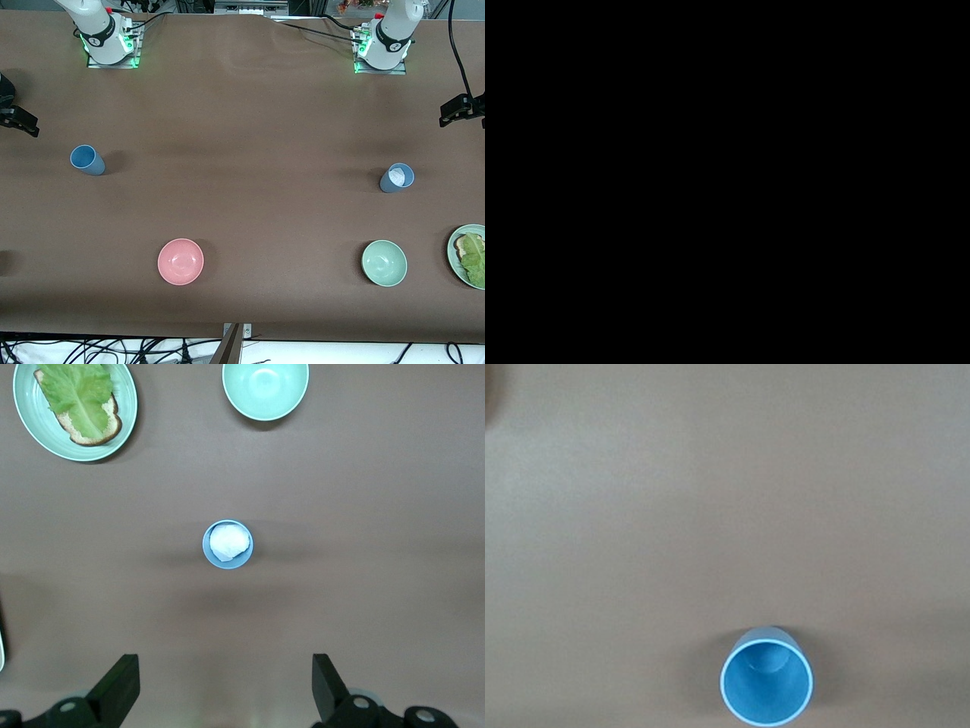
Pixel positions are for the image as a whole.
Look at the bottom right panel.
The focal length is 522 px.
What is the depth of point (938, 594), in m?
0.532
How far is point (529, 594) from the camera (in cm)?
53.5
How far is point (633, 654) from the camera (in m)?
0.545
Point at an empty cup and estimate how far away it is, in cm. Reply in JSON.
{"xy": [764, 676], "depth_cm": 54.0}
